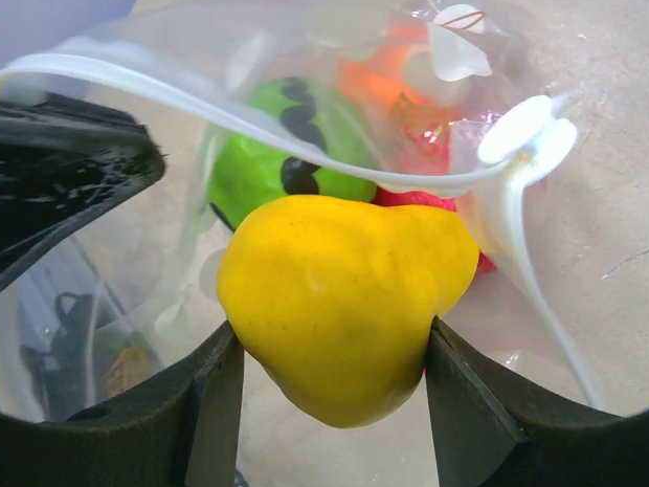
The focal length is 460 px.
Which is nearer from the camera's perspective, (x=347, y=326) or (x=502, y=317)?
(x=347, y=326)

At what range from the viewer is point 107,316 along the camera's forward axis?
40.7 cm

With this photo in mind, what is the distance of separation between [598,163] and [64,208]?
0.804 feet

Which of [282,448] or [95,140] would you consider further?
[282,448]

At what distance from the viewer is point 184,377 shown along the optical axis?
9.6 centimetres

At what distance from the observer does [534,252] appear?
245 mm

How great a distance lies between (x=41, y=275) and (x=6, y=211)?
40.2 centimetres

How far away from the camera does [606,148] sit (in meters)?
0.234

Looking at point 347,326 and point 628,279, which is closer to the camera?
point 347,326

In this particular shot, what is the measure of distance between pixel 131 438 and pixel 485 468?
0.061m

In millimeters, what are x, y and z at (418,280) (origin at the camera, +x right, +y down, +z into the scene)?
(27, 10, 128)

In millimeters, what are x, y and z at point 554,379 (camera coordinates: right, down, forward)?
(122, 72, 234)

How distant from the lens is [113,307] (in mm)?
407

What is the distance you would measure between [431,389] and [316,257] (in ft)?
0.171

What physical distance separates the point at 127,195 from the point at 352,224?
5.6 centimetres

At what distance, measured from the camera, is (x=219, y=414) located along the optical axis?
0.104m

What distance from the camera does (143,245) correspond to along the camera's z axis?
39.9 cm

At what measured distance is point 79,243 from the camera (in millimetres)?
442

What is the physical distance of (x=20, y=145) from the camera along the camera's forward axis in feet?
0.282

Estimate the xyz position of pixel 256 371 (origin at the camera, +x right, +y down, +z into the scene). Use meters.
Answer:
(-0.048, 0.092, 0.327)

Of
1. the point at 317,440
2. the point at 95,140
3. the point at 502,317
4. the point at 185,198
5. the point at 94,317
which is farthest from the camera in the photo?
the point at 94,317

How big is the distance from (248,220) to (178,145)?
295mm

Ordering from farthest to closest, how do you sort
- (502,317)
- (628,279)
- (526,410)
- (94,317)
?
(94,317) → (502,317) → (628,279) → (526,410)
